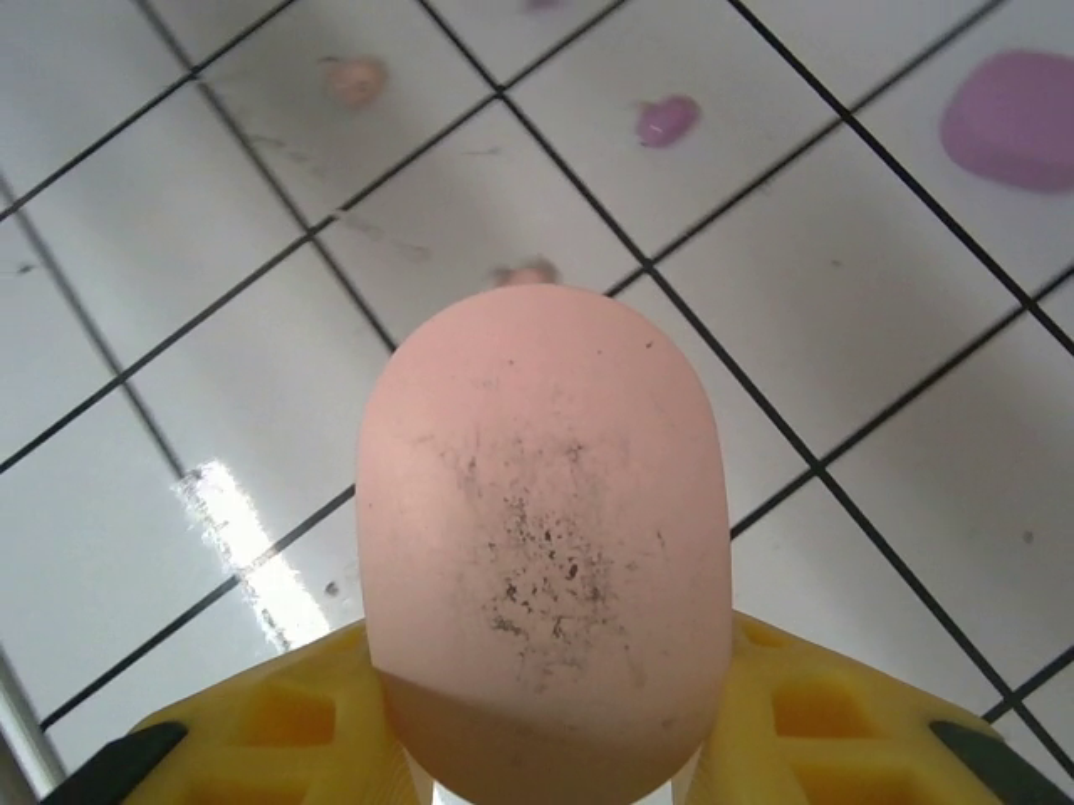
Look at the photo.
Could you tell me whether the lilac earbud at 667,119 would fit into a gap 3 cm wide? Yes
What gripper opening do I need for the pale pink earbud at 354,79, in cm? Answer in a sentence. Edge to edge, the pale pink earbud at 354,79 spans 2.7 cm.
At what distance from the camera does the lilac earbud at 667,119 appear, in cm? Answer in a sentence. The lilac earbud at 667,119 lies at roughly 26.2 cm from the camera.
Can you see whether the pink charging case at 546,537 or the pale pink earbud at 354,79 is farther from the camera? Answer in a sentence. Of the pink charging case at 546,537 and the pale pink earbud at 354,79, the one sitting further away is the pale pink earbud.
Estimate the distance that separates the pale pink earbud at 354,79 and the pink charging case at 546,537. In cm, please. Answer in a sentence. Measured point to point, the pale pink earbud at 354,79 and the pink charging case at 546,537 are 28.2 cm apart.
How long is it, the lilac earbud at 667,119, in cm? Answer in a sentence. Measured along its longest side, the lilac earbud at 667,119 is about 2.9 cm.
